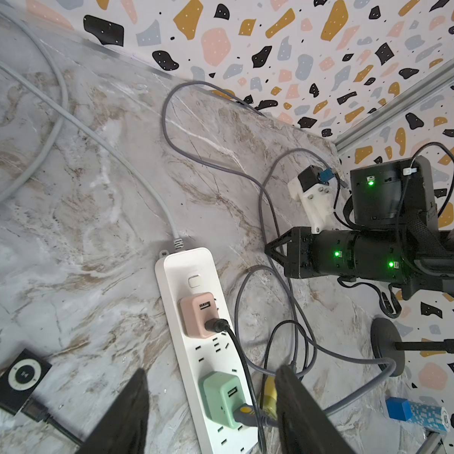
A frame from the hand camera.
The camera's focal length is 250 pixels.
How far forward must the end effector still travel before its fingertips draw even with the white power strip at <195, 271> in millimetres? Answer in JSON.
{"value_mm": 206}
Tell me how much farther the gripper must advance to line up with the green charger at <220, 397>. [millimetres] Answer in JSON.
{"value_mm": 96}
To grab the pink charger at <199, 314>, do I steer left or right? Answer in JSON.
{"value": "left"}
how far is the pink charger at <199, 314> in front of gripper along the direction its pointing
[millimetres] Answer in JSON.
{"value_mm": 134}
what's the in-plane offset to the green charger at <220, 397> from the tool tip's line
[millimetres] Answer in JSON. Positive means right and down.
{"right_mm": 9, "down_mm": 160}
